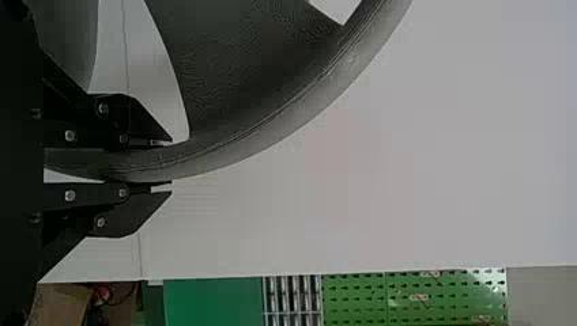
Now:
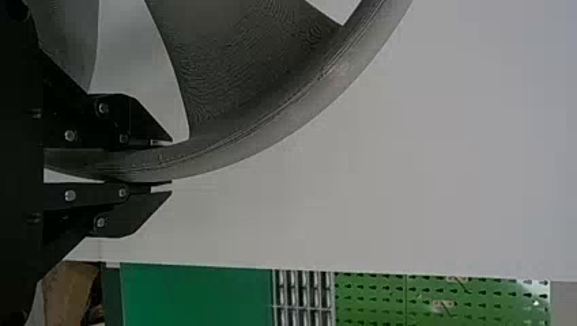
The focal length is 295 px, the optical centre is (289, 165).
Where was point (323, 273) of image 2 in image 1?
[312, 277]
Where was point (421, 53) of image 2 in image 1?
[436, 88]
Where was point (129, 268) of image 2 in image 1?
[167, 284]
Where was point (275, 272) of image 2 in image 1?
[266, 280]
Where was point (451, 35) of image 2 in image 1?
[459, 74]
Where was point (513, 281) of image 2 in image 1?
[477, 272]
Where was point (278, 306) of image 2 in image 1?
[269, 313]
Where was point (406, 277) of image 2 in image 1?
[386, 276]
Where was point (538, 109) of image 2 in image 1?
[525, 133]
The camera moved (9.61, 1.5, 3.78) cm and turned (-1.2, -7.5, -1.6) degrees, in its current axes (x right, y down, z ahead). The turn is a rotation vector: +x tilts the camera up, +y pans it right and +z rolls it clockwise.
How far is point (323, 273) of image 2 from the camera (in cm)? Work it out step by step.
In image 1: (312, 277)
Lens distortion: small
Without the rotation = (312, 277) rotated by (1.2, 7.5, 1.6) degrees = (348, 273)
Parallax in x = 348 − 323 = 25 px
Pixels from centre = 348 − 289 = 59 px
Depth = (focal length × move right − pixels from centre × move ahead) ÷ parallax = (295 × 9.61 − 59 × 3.78) ÷ 25 = (2834.95 − 223.02) ÷ 25 = 2611.93 ÷ 25 = 104.5 cm
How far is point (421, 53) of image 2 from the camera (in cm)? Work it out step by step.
In image 1: (436, 88)
Lens distortion: small
Without the rotation = (436, 88) rotated by (1.2, 7.5, 1.6) degrees = (491, 80)
Parallax in x = 491 − 421 = 70 px
Pixels from centre = 491 − 289 = 202 px
Depth = (focal length × move right − pixels from centre × move ahead) ÷ parallax = (295 × 9.61 − 202 × 3.78) ÷ 70 = (2834.95 − 763.56) ÷ 70 = 2071.39 ÷ 70 = 29.6 cm
